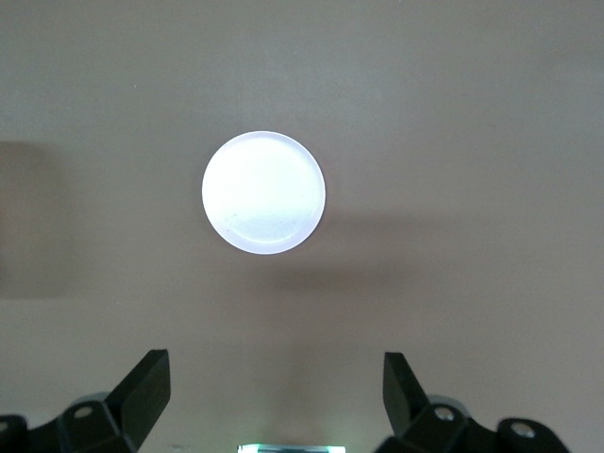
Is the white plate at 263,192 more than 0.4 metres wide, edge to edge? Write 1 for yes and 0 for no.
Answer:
0
